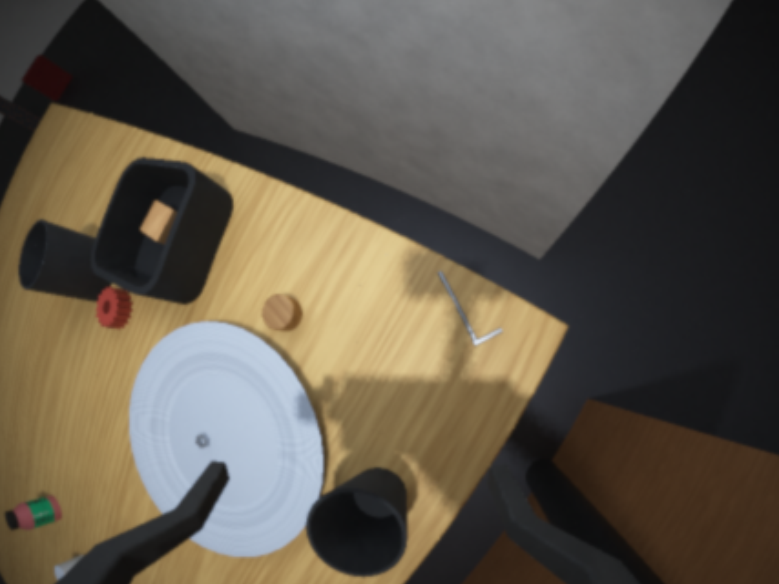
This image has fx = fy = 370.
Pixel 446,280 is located 20 cm from the end effector's fingertips.
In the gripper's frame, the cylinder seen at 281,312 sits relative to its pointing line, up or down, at 2 cm up.
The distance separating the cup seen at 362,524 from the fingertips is 18 cm.
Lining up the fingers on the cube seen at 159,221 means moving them 21 cm to the left and 11 cm up.
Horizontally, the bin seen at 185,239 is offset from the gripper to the left.
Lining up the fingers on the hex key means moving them 7 cm to the right and 2 cm up.
